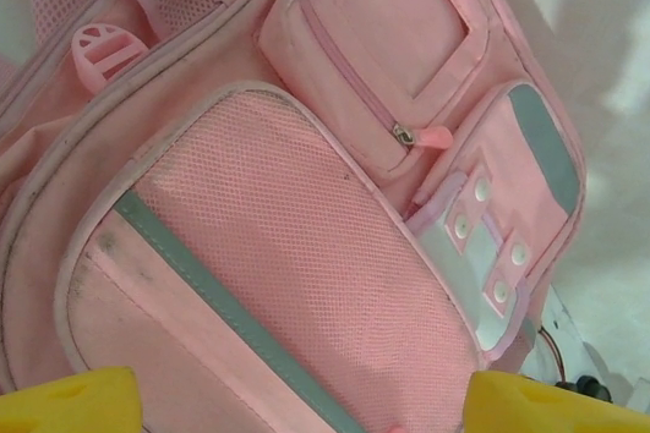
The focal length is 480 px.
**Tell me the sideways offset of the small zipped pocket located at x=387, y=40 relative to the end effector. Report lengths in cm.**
right: 4.5

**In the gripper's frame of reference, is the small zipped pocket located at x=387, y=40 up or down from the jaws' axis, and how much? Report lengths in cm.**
up: 4.1

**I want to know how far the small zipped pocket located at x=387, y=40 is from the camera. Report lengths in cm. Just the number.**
26.7

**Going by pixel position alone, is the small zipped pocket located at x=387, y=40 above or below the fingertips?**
above

